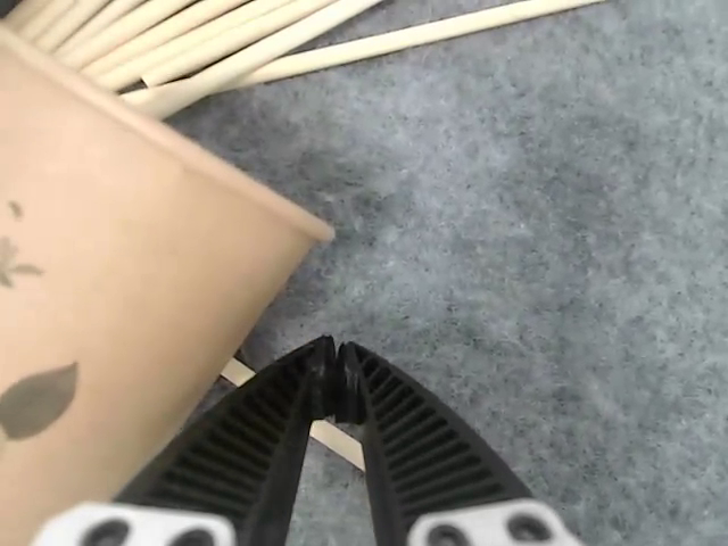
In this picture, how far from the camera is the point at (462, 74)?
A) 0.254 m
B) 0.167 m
B) 0.167 m
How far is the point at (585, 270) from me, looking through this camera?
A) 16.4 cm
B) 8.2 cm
A) 16.4 cm
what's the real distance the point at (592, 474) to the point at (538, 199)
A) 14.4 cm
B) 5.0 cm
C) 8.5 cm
C) 8.5 cm
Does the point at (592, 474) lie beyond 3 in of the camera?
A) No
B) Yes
B) Yes
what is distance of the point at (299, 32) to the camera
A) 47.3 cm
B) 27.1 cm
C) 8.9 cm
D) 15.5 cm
D) 15.5 cm
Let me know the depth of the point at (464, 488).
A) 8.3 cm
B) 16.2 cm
A) 8.3 cm
